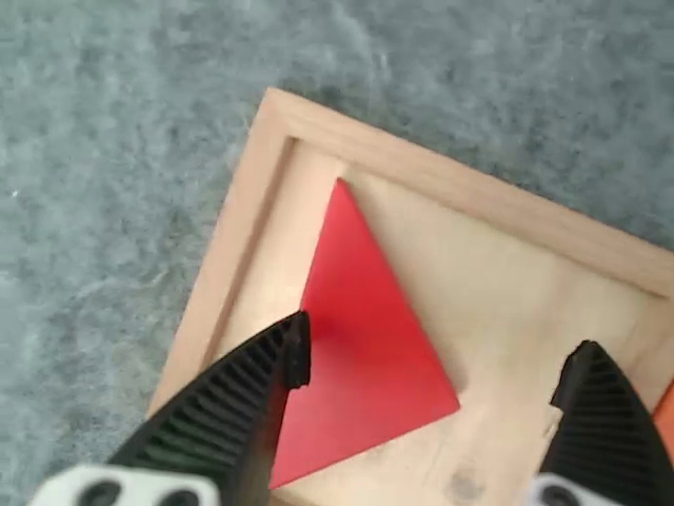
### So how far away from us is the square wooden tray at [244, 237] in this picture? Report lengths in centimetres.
From the viewpoint of this photo, the square wooden tray at [244, 237] is 13.0 cm away.

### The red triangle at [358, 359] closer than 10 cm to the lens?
no

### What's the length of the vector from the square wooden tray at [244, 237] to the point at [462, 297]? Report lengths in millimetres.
The Euclidean distance from the square wooden tray at [244, 237] to the point at [462, 297] measures 61 mm.

